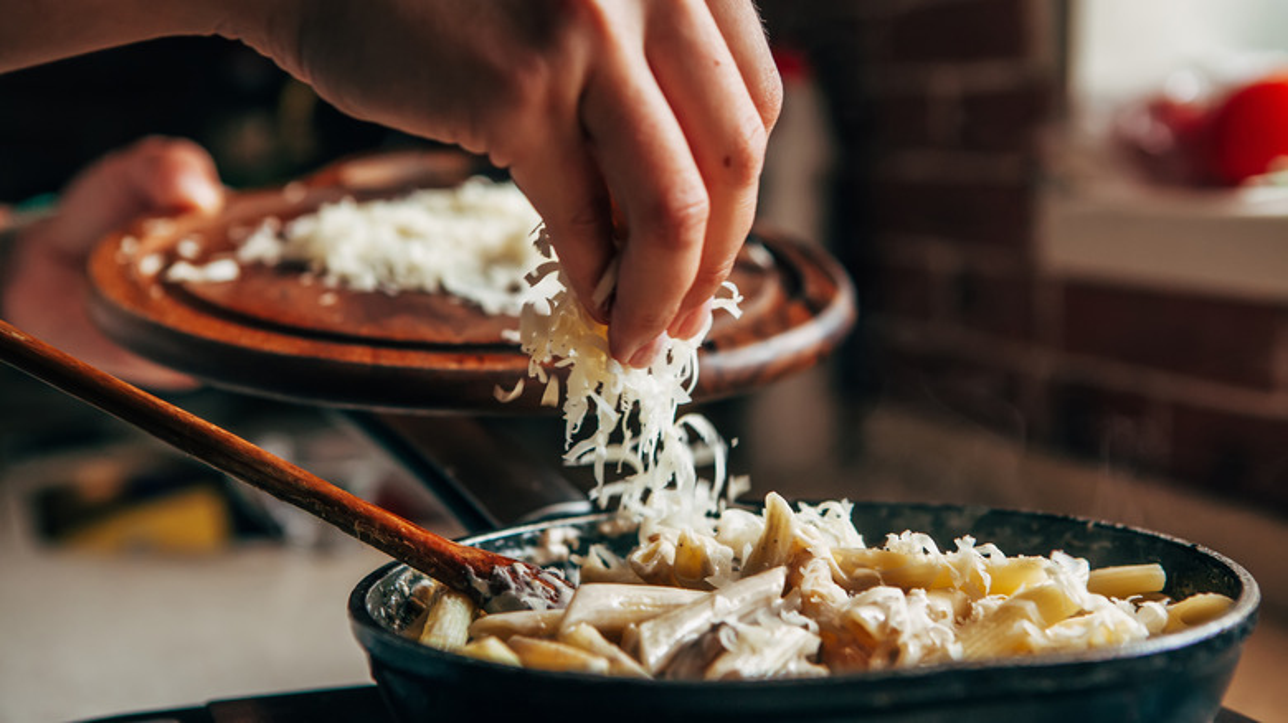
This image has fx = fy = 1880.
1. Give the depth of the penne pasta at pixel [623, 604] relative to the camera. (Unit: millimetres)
~526 mm
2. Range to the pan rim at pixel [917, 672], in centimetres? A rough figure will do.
~44 cm
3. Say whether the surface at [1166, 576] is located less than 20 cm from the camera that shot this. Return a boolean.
false
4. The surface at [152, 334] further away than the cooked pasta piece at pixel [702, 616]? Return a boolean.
true
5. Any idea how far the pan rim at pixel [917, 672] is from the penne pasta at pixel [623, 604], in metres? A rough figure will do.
~0.11 m
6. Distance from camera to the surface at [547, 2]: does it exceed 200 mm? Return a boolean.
true
